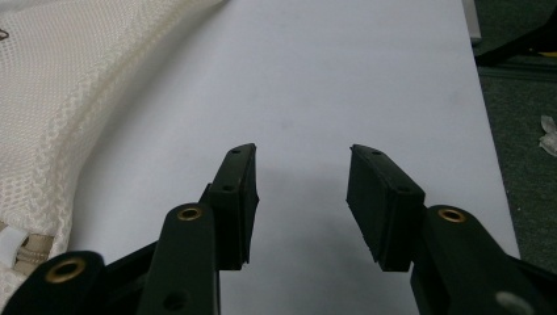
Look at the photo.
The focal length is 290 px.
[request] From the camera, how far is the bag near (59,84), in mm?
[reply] Approx. 201 mm.
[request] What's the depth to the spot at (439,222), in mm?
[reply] Approx. 65 mm.
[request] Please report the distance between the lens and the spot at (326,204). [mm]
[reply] Approx. 131 mm.
